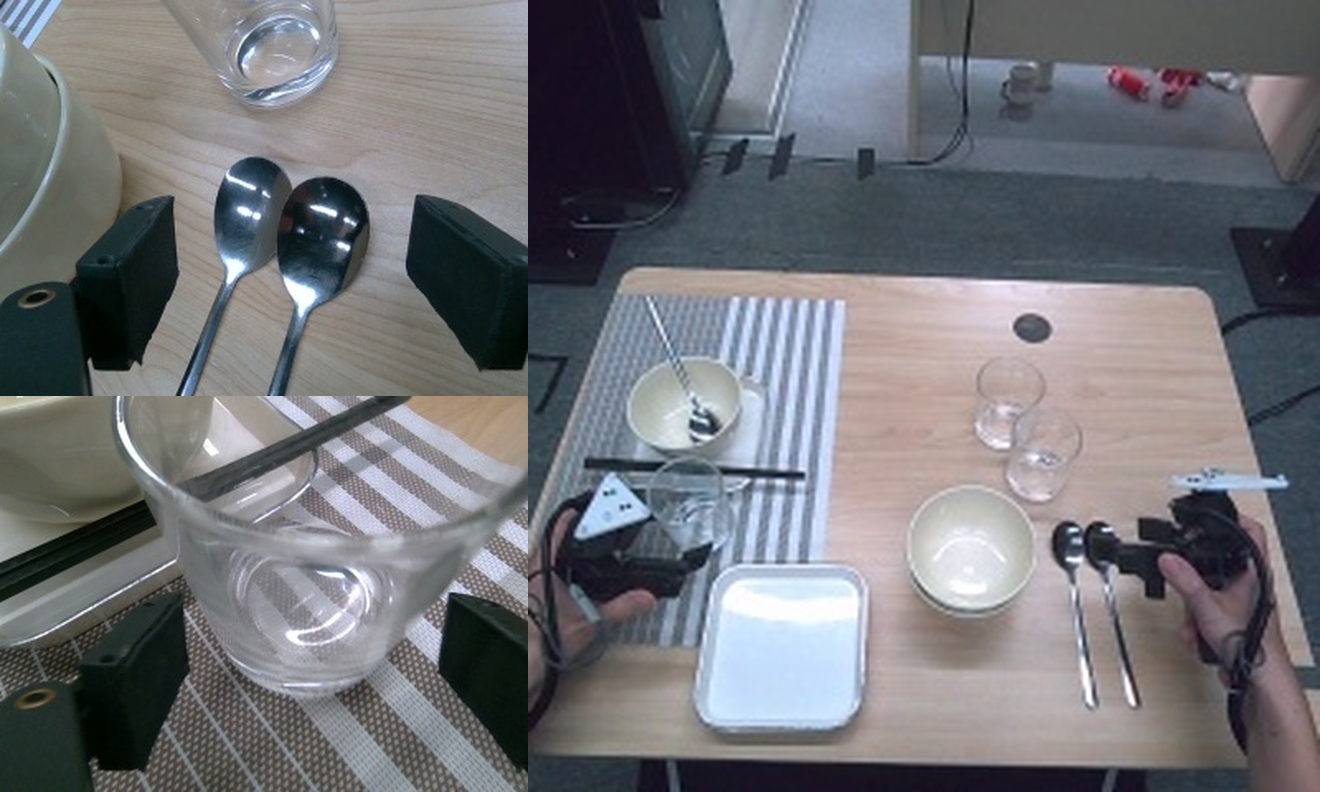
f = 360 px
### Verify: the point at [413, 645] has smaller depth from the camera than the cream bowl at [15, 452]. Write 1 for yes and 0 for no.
0

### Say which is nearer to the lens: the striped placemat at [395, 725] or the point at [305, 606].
the striped placemat at [395, 725]

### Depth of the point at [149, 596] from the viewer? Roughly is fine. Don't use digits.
fourteen centimetres

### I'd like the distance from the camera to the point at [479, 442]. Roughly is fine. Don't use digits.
eighteen centimetres

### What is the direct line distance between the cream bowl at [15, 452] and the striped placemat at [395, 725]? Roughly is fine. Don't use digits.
thirteen centimetres

